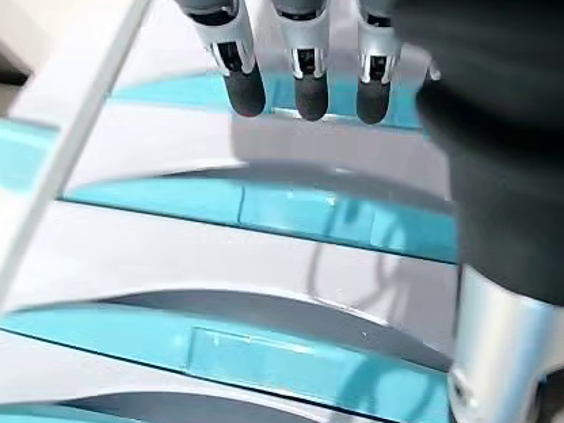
direct distance the spot at pixel (383, 396)–the blue drawer fronts at (269, 209) = 5.8 inches.
camera range to the spot at pixel (373, 408) = 8.9 inches.
the spot at pixel (316, 414) → the spot at pixel (373, 408) length = 1.3 inches.
viewer distance to the spot at pixel (316, 414) = 9.2 inches.
which nearer the spot at pixel (393, 213) vs the spot at pixel (383, 396) = The spot at pixel (383, 396).
